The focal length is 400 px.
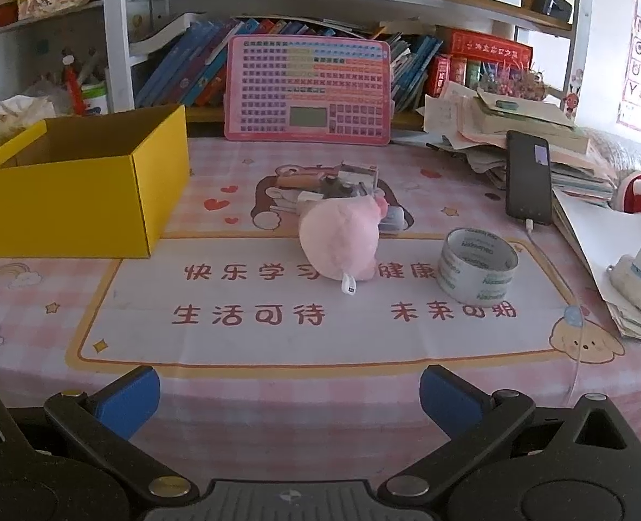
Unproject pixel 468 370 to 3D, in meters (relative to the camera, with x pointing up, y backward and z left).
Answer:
(-0.090, -0.315, -0.125)

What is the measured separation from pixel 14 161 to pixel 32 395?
343mm

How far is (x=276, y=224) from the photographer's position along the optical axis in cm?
48.5

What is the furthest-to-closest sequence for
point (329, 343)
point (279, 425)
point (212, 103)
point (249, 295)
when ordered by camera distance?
point (212, 103)
point (249, 295)
point (329, 343)
point (279, 425)

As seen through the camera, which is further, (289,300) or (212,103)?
(212,103)

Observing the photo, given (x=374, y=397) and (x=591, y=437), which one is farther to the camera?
(x=374, y=397)

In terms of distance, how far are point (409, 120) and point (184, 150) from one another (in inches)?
18.40

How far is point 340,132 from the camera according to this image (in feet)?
2.438

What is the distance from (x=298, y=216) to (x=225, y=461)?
0.304 m

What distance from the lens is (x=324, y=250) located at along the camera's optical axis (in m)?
0.375

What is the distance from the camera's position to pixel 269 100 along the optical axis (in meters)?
0.720

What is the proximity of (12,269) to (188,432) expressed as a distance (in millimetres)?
296

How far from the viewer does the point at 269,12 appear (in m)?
0.836

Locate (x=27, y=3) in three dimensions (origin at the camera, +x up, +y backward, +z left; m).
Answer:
(0.525, -0.524, 0.567)

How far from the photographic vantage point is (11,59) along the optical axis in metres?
0.737

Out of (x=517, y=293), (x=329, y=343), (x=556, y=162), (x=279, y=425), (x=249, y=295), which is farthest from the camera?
(x=556, y=162)

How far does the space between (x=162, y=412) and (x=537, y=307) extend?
376mm

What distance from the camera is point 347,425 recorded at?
0.290 meters

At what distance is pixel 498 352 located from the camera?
334 mm

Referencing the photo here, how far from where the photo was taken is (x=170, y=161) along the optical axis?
1.564 ft

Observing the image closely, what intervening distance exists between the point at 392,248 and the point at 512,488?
1.360 ft

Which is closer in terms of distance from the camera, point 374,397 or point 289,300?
point 374,397

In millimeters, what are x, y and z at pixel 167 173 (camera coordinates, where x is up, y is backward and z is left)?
(108, -464, 186)
